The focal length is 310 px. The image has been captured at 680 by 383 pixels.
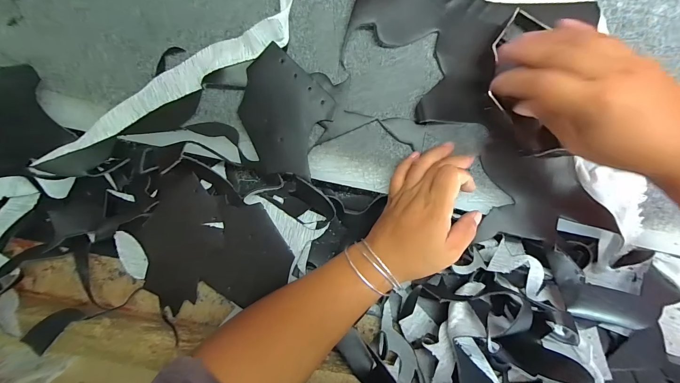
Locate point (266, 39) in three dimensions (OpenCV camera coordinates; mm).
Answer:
(-78, -161, 324)

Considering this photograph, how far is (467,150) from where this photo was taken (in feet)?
1.094

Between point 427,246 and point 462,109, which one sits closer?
point 427,246

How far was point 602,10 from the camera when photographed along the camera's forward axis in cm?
33.0

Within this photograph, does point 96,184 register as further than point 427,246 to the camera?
Yes

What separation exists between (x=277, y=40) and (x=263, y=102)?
0.217 feet

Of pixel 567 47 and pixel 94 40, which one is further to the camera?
pixel 94 40

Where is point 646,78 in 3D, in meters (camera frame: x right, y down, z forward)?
(0.208, -0.077, 0.207)

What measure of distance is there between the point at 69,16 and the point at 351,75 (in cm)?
32.8

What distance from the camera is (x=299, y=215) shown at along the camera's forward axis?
37.1 cm

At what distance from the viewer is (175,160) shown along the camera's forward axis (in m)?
0.318

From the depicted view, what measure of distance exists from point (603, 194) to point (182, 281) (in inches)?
18.80

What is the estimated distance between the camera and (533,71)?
0.772ft

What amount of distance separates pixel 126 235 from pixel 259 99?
219 mm

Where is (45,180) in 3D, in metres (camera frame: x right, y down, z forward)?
(-0.306, -0.011, 0.317)

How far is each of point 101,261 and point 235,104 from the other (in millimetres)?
236

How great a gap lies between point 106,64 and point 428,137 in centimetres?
37.5

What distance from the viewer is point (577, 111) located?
22.3cm

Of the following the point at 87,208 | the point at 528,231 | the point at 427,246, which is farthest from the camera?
the point at 87,208

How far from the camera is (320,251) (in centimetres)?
37.6

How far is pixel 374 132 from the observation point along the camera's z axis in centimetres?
33.8

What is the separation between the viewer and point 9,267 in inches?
12.33

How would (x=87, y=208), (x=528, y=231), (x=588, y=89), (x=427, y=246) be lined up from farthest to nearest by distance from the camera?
(x=87, y=208) → (x=528, y=231) → (x=427, y=246) → (x=588, y=89)
